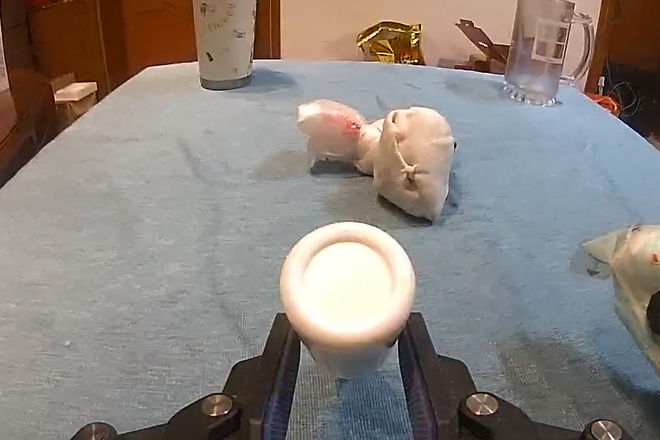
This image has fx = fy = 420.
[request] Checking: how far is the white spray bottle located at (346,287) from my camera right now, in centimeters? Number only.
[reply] 8.9
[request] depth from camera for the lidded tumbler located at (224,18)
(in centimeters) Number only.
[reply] 41.5
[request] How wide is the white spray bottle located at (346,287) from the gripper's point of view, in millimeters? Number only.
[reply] 30
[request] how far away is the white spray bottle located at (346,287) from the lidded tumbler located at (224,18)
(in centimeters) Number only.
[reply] 42.9
